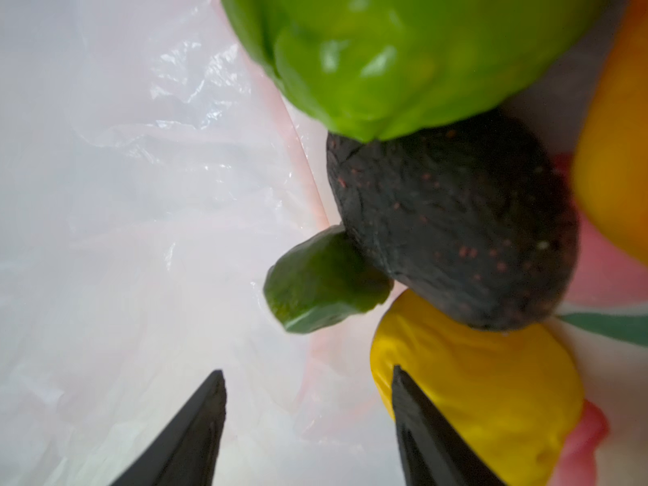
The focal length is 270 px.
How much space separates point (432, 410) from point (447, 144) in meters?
0.064

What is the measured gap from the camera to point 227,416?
0.276m

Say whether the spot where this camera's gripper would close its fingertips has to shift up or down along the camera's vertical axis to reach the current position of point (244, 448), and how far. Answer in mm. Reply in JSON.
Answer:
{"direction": "down", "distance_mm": 144}

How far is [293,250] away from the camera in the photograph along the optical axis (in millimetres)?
102

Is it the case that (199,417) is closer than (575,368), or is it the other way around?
(199,417)

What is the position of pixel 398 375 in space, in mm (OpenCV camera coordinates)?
(24, 41, 93)

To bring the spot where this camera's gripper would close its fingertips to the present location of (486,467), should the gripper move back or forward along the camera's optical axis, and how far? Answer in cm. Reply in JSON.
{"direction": "back", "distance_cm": 3.5}

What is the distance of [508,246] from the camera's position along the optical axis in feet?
0.197

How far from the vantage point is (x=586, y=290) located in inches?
3.65

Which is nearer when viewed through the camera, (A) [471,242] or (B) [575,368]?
(A) [471,242]

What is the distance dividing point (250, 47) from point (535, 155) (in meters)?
0.067

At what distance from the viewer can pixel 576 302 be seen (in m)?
0.098

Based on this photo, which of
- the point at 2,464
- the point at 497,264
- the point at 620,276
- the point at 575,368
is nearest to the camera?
the point at 497,264

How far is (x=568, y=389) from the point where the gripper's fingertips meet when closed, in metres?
0.087

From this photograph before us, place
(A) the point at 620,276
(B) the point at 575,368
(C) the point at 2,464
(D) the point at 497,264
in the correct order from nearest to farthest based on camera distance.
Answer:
(D) the point at 497,264
(A) the point at 620,276
(B) the point at 575,368
(C) the point at 2,464

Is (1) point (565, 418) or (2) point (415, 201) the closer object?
(2) point (415, 201)

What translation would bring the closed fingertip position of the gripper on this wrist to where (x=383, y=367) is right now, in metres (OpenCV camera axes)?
(0.029, -0.001, 0.015)

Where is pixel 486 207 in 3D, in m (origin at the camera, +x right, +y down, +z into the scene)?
(0.035, -0.007, 0.061)

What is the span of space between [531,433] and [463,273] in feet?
0.212

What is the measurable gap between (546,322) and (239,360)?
232 millimetres

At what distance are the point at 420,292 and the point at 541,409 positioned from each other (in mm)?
58

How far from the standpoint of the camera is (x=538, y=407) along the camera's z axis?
9.3 cm

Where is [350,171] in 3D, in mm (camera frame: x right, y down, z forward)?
(7, -19, 76)

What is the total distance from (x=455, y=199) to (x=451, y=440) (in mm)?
53

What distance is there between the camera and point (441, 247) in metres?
0.066

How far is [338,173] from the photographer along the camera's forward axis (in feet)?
0.266

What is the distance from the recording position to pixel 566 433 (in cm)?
9.5
